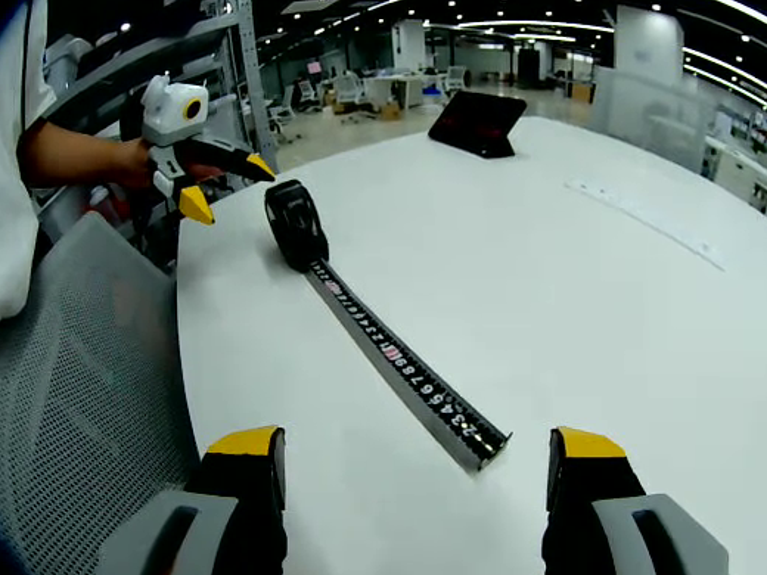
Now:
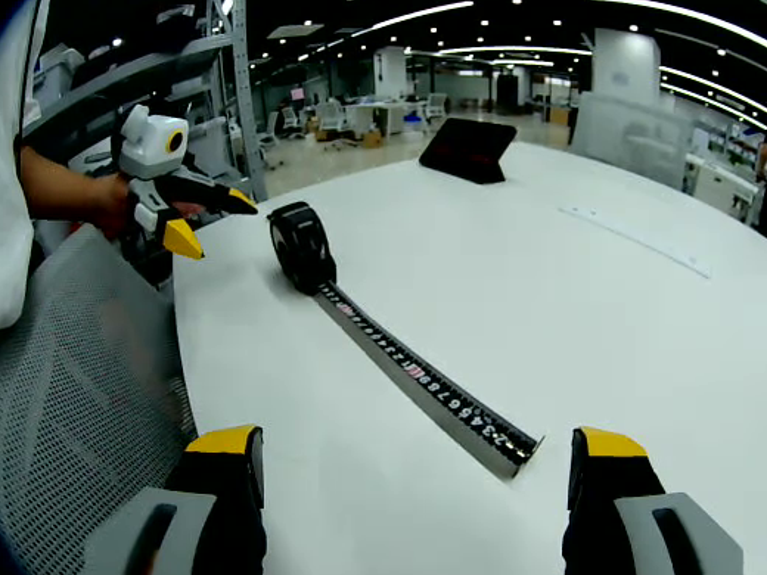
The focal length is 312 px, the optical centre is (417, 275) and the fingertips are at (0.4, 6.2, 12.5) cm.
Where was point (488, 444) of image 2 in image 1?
[455, 434]
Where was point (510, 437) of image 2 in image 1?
[480, 429]
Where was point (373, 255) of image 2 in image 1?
[370, 230]
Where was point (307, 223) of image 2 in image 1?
[297, 201]
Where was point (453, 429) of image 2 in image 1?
[424, 416]
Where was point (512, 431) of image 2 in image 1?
[482, 422]
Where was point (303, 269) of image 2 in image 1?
[294, 246]
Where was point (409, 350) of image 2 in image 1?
[389, 330]
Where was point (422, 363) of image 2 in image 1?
[400, 344]
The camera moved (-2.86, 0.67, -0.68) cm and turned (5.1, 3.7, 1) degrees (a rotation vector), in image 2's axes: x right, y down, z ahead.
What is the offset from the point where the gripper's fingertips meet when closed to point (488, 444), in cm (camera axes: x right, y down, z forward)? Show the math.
In image 1: (455, 434)
Lens distortion: too large to triangulate
Depth by eye ~ 16.5 cm
Right of the camera ~ 4.3 cm
Down from the camera ~ 10.2 cm
Offset = (right, down, depth) - fingertips = (4.3, 10.2, 16.5) - (0.4, 6.2, 12.5) = (3.9, 4.0, 4.0) cm
Would closing now pinch that exact spot? no
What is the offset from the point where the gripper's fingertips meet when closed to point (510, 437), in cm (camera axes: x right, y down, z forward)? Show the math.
In image 1: (480, 429)
Lens distortion: too large to triangulate
Depth by eye ~ 16.6 cm
Right of the camera ~ 5.7 cm
Down from the camera ~ 9.9 cm
Offset = (right, down, depth) - fingertips = (5.7, 9.9, 16.6) - (0.4, 6.2, 12.5) = (5.3, 3.7, 4.1) cm
Would closing now pinch that exact spot? no
